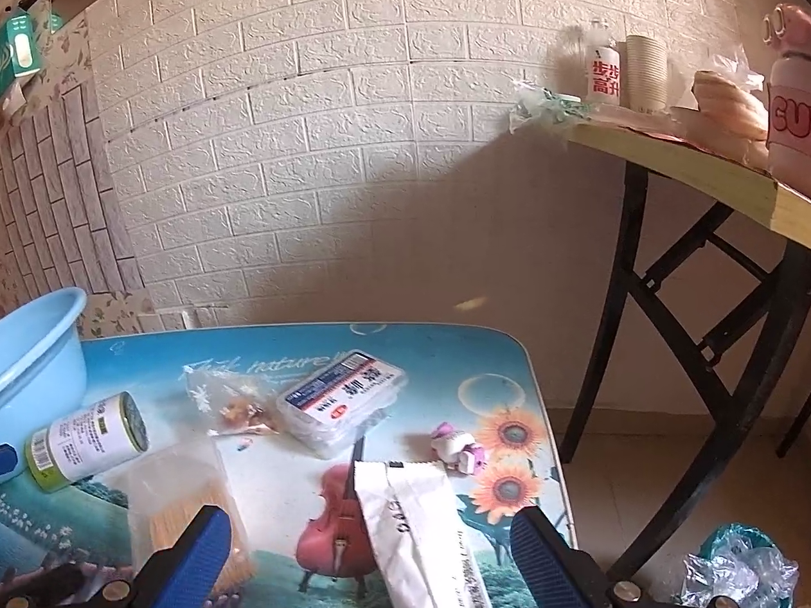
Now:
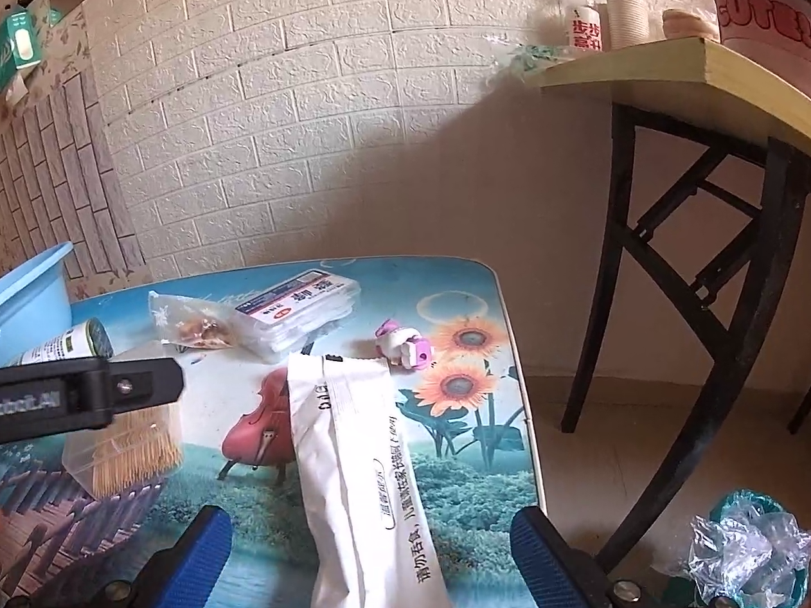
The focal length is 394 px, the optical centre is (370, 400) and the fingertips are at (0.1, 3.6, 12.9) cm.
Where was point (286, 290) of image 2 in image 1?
[334, 378]
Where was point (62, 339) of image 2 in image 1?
[93, 418]
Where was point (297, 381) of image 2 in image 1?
[367, 493]
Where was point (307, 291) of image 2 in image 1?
[357, 382]
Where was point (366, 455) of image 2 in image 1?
[444, 573]
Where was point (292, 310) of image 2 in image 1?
[348, 408]
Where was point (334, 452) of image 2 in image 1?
[422, 579]
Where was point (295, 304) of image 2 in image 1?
[349, 400]
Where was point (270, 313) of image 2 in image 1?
[325, 410]
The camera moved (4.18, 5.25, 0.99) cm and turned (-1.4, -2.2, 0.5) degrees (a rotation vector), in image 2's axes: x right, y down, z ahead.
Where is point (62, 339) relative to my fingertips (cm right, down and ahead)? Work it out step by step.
Match in image 1: (93, 418)
Lens distortion: too large to triangulate
Estimated depth ≈ 21.5 cm
Right of the camera ≈ -21.9 cm
Down from the camera ≈ -4.4 cm
Offset = (right, down, depth) − fingertips = (-21.9, -4.4, 21.5) − (0.1, 3.6, 12.9) = (-22.0, -8.0, 8.6) cm
Between the fingers? no
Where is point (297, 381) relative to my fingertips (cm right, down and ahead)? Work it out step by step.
Match in image 1: (367, 493)
Lens distortion: small
With the camera's turn undone = (367, 493) rotated by (1.4, 2.2, -0.5) degrees = (383, 483)
Shift in y = 483 − 381 = 102 px
Pixels from centre = 483 − 400 = 83 px
Depth = (focal length × move down − pixels from centre × move ahead) ÷ shift = (394 × 5.25 − 83 × 0.99) ÷ 102 = (2068.5 − 82.17) ÷ 102 = 1986.33 ÷ 102 = 19.5 cm
Right of the camera = (x − centre x) × depth ÷ focal length = (297 − 370) × 19.5 ÷ 394 = -3.6 cm
Down from the camera = (y − centre y) × depth ÷ focal length = (381 − 400) × 19.5 ÷ 394 = -0.9 cm
Offset = (right, down, depth) − fingertips = (-3.6, -0.9, 19.5) − (0.1, 3.6, 12.9) = (-3.7, -4.5, 6.6) cm
Between the fingers? no
